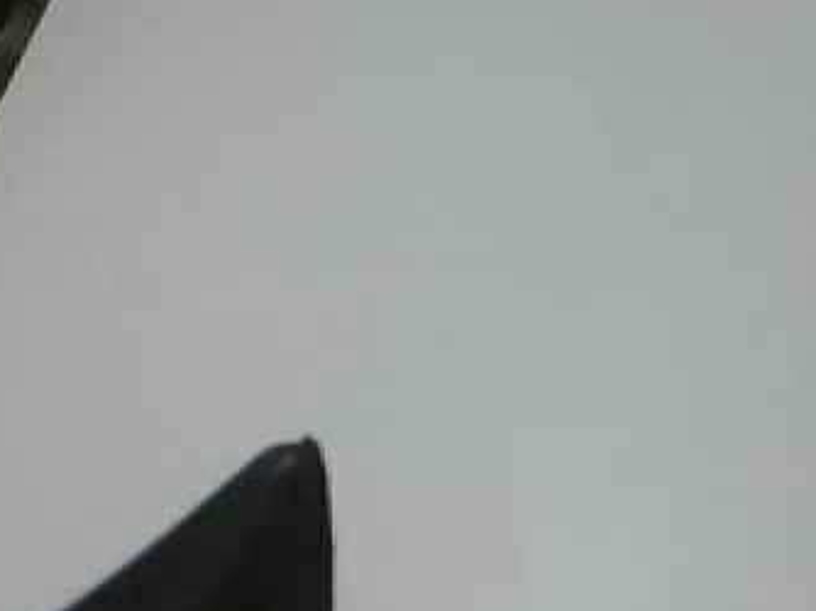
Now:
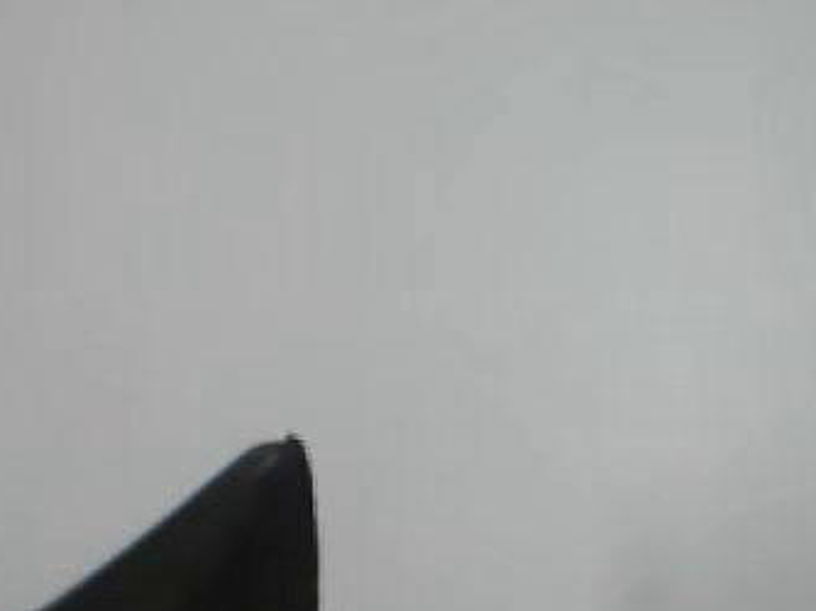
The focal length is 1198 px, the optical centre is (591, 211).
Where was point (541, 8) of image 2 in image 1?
[493, 266]
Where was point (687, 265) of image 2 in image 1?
[635, 503]
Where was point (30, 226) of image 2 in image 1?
[4, 492]
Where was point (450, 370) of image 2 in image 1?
out of view
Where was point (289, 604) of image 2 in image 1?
on the gripper
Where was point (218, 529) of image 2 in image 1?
on the gripper
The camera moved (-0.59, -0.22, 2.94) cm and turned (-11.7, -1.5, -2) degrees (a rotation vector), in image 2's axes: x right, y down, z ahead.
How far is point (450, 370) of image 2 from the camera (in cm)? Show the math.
In image 1: out of view, so can't triangulate
Depth by eye ≈ 33.6 cm
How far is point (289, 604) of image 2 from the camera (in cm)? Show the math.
In image 1: it moves with the camera, so can't triangulate
Depth by eye ≈ 11.1 cm
